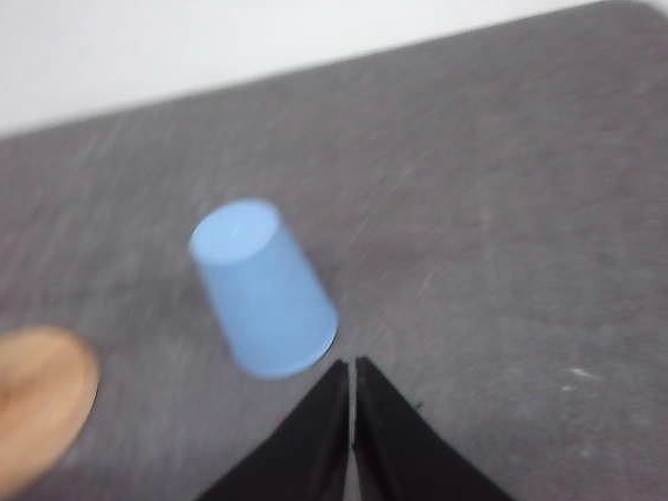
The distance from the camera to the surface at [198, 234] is 338 mm.
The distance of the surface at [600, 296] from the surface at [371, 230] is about 189 mm.
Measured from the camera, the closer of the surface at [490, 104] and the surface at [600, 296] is the surface at [600, 296].
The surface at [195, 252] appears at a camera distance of 328 mm.
